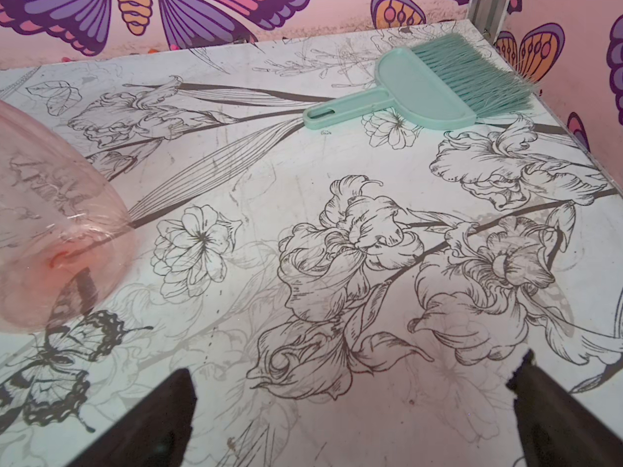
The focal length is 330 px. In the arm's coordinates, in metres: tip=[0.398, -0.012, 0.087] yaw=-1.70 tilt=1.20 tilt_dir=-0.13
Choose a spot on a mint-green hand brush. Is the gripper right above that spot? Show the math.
Mint-green hand brush: at (428, 87)
Going straight down, the gripper lands at: (355, 438)
Offset right in the picture ≈ 0.063 m
Offset up in the picture ≈ 0.246 m
Picture right, in the arm's axes = (cos(yaw), sin(yaw)) = (cos(-1.70), sin(-1.70)) = (-0.129, -0.992)
Picture up, in the arm's axes = (-sin(yaw), cos(yaw)) = (0.992, -0.129)
Move = offset right × picture right + offset up × picture up = 0.063 × (-0.129, -0.992) + 0.246 × (0.992, -0.129) = (0.236, -0.094) m
Goal = tip + move = (0.398, -0.012) + (0.236, -0.094) = (0.634, -0.106) m
Length of the move = √(0.236² + (-0.094)²) = 0.254 m
Lined up (within 0.02 m)? 0.254 ≥ 0.02, so no
